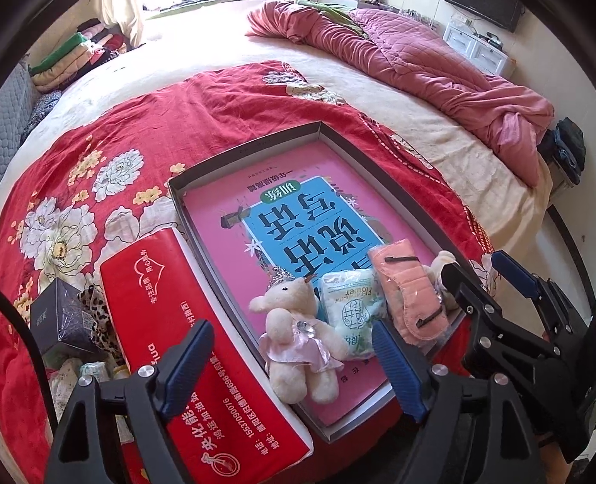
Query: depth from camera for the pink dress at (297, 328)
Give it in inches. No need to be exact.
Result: 6 inches
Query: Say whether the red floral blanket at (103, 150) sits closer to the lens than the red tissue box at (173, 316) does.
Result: no
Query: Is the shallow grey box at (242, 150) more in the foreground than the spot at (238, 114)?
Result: yes
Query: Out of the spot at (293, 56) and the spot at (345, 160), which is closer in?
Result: the spot at (345, 160)
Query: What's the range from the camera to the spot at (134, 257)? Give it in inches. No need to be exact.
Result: 5 inches
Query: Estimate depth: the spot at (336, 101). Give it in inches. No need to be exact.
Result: 16 inches
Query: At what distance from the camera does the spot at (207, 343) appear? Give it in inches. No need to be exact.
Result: 4 inches
